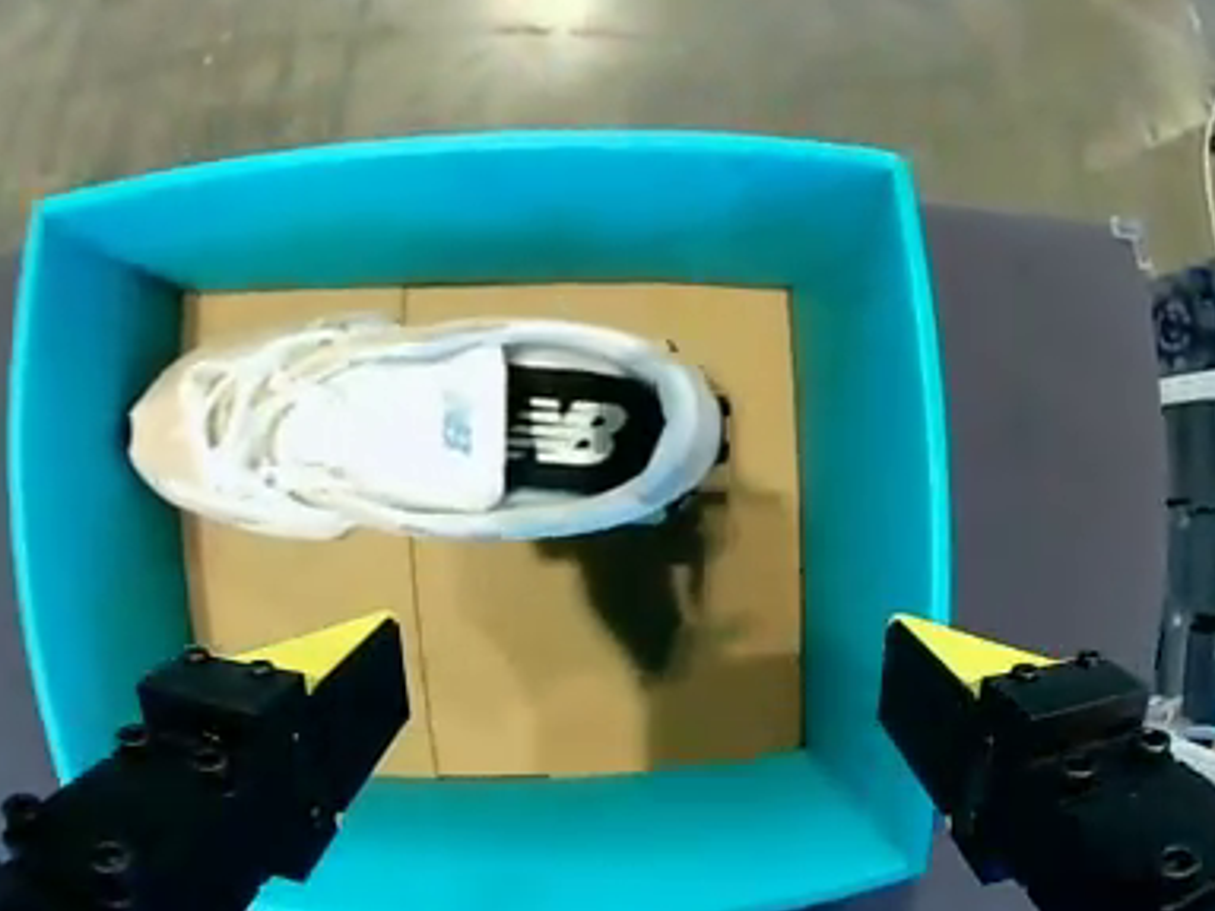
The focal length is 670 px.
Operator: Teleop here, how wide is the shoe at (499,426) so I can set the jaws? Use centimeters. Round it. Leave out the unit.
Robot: 8
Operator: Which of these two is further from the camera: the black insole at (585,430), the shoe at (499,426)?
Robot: black insole
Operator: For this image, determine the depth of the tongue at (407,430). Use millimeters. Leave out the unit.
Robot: 243
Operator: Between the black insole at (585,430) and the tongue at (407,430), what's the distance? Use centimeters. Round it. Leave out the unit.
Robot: 9
